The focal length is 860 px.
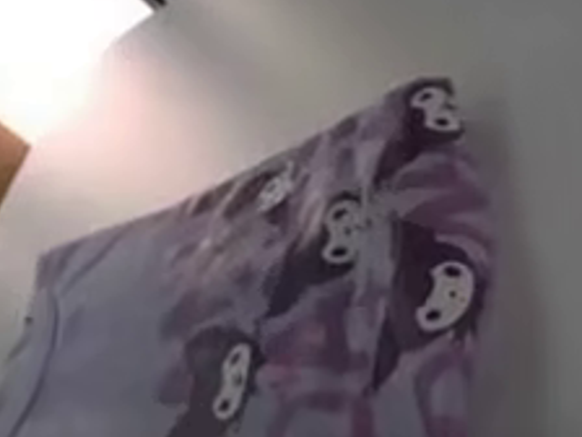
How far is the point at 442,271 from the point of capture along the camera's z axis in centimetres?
25.4

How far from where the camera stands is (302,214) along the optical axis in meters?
0.33

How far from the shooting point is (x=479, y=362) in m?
0.26

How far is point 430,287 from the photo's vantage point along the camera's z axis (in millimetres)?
252

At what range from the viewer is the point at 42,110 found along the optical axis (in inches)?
112.25

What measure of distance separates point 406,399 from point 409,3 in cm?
24.1

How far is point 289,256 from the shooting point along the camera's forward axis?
12.59 inches

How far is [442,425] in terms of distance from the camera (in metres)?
0.22

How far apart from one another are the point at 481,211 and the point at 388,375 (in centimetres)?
6.3

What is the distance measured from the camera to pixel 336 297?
285 millimetres

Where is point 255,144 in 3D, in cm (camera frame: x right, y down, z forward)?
(-1.6, -3.7, 45.4)

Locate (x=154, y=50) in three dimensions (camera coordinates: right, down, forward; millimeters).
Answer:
(-93, -118, 654)

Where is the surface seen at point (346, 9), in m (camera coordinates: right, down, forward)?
(0.031, -0.109, 0.464)

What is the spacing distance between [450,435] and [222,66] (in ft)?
1.21

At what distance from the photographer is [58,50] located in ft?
8.58
